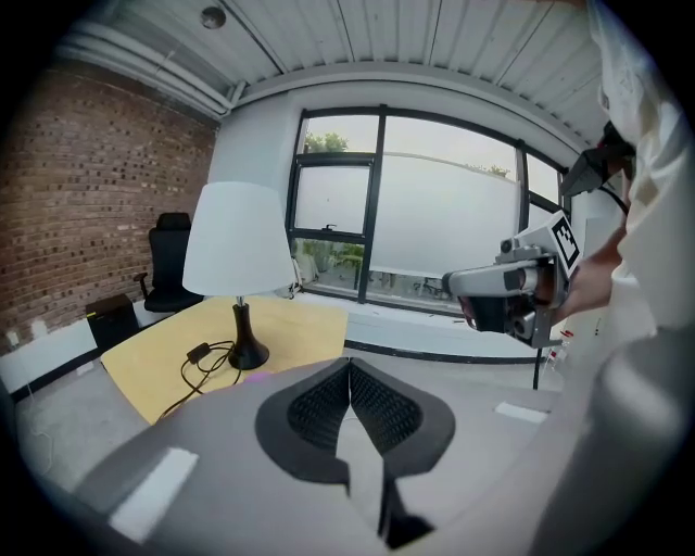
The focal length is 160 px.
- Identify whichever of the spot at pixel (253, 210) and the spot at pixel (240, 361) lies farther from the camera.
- the spot at pixel (240, 361)
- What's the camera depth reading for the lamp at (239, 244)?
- roughly 20.8cm
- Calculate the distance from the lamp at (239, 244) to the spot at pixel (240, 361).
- roughly 26.0cm
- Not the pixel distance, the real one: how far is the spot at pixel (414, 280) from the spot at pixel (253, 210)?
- roughly 169.9cm
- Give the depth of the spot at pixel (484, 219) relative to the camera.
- roughly 137.3cm
